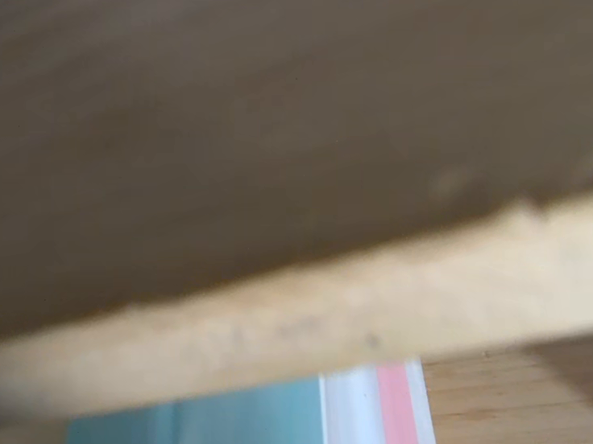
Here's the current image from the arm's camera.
- the depth at point [146, 127]?
- 45 mm
- Camera-to-point [244, 51] range?
- 46 mm
- If I'm looking through this camera, how far away is point [578, 425]?
- 370 mm
- Please tell me the depth of point [122, 175] as seen from the camera.
- 43 mm
- What's the z-distance of point [379, 117] from the camera?
- 36 mm
